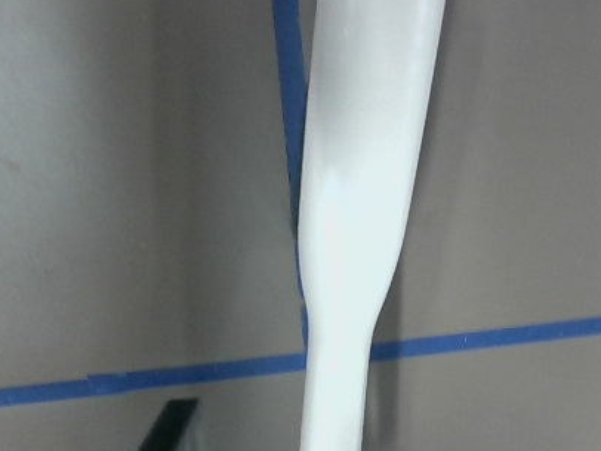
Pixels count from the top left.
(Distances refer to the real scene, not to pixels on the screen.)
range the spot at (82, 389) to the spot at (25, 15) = 6.3 in
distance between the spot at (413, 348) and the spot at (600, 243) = 3.9 in
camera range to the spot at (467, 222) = 11.7 in
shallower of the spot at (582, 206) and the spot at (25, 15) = the spot at (25, 15)
